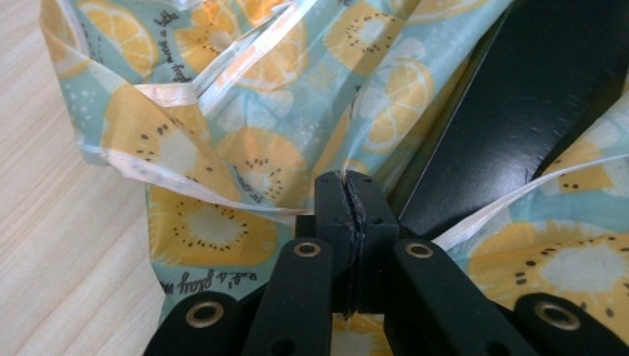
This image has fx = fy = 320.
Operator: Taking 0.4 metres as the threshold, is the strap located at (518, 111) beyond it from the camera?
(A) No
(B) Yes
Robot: A
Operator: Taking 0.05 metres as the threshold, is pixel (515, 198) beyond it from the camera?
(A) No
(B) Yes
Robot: B
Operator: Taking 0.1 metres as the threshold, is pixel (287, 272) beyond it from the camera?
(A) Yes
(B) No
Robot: B
